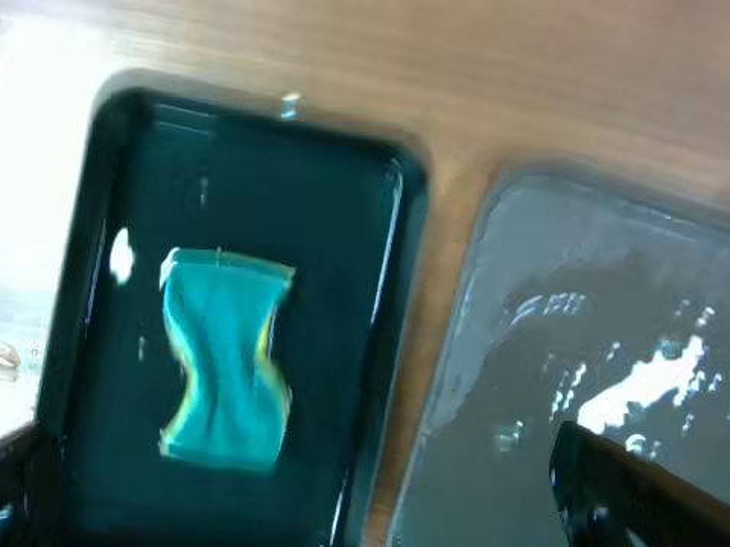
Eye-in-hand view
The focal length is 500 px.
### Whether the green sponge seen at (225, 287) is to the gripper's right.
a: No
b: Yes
a

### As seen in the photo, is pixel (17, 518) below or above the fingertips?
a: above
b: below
b

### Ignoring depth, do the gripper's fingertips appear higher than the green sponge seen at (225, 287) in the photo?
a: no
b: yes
a

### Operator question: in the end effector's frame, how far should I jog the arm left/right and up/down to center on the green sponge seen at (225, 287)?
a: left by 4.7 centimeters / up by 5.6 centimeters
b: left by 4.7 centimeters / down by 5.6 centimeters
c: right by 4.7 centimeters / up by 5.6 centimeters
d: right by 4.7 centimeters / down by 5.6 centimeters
b

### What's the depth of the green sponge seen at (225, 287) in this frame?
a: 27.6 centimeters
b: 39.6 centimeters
a

